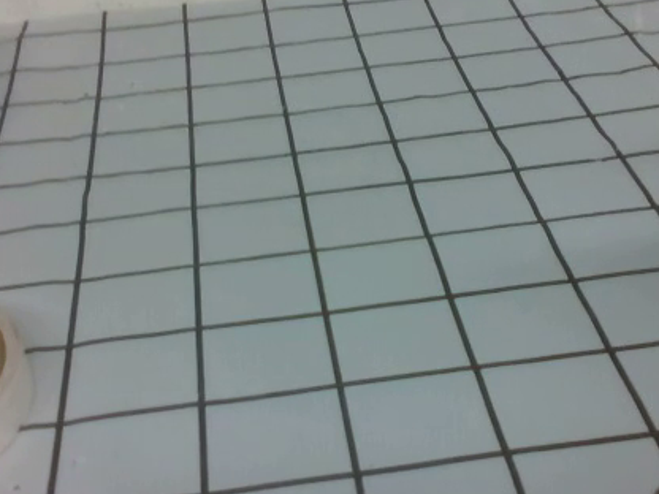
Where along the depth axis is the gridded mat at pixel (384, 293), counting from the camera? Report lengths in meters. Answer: ~0.353 meters
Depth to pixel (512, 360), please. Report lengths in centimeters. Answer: ~32.4 centimeters
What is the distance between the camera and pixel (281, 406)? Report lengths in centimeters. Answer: ~31.0 centimeters
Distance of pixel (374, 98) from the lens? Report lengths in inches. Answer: ~18.5 inches
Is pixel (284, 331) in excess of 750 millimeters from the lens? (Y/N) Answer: N
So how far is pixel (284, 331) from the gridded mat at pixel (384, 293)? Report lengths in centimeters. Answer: ~4.1 centimeters
